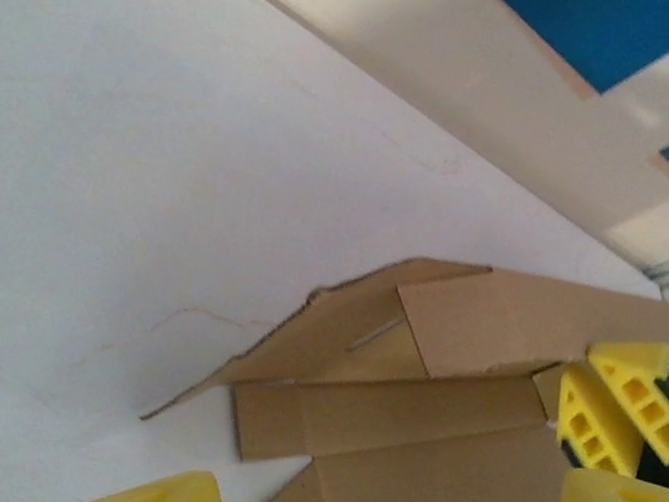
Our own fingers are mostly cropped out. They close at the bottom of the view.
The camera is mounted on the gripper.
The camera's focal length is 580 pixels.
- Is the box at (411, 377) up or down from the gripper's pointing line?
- down
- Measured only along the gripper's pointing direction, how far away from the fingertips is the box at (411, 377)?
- ~28.5 centimetres
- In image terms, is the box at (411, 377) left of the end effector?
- no
